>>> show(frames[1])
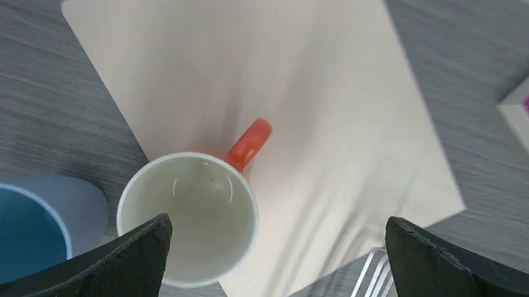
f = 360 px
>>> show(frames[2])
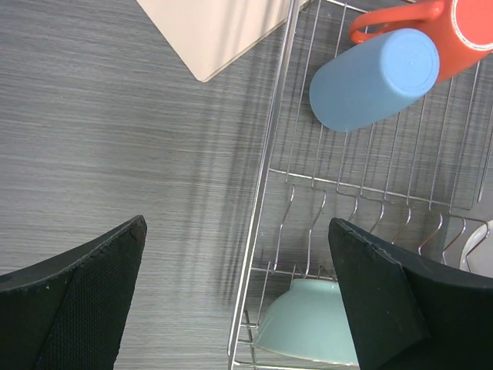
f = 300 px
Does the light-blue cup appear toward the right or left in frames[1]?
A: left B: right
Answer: A: left
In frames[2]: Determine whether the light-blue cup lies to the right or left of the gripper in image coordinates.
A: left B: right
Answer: B: right
